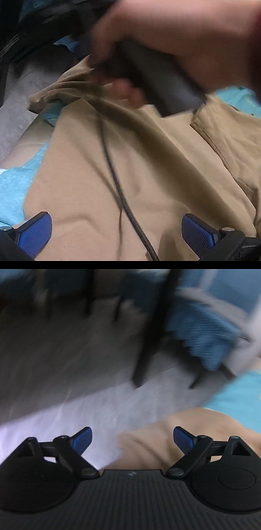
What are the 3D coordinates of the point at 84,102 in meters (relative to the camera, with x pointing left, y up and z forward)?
(0.050, 0.032, 0.255)

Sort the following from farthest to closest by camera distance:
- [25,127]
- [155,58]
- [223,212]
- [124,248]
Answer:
[25,127], [223,212], [155,58], [124,248]

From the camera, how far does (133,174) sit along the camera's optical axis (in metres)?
0.208

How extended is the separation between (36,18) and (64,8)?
1.00 inches

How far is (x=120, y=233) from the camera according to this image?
0.527ft

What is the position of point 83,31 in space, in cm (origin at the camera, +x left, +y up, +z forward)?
(4.1, 9.2, 20.0)

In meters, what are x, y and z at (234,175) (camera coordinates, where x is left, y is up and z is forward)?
(-0.130, -0.052, 0.268)

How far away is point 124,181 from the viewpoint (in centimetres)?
19.8

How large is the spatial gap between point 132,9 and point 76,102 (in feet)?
0.423

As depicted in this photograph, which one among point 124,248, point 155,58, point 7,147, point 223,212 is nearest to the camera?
point 124,248

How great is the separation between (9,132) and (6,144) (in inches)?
2.10

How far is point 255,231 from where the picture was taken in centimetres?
21.7

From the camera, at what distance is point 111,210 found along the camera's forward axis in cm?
17.2

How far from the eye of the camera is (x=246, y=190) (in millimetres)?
265

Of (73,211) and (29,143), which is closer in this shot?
(73,211)

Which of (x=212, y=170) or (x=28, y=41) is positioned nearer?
(x=28, y=41)

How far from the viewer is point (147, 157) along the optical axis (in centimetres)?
23.0

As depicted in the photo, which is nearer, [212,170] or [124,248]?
[124,248]

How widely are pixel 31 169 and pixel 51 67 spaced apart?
99.8cm

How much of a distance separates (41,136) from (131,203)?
117 mm

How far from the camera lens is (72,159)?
0.191m

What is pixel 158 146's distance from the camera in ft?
0.767

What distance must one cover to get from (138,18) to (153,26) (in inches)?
0.48
